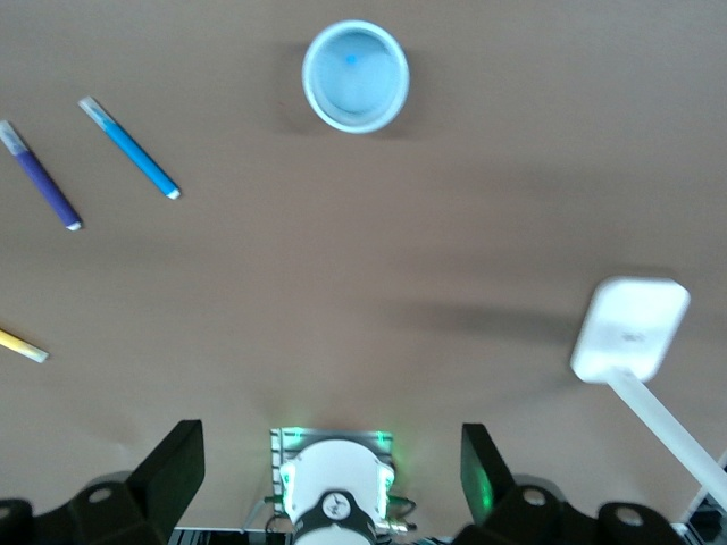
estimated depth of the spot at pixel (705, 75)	47 centimeters
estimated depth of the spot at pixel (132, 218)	54 centimeters
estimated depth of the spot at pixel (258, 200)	53 centimeters
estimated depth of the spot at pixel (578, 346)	63 centimeters
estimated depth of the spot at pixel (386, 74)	46 centimeters
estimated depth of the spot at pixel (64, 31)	44 centimeters
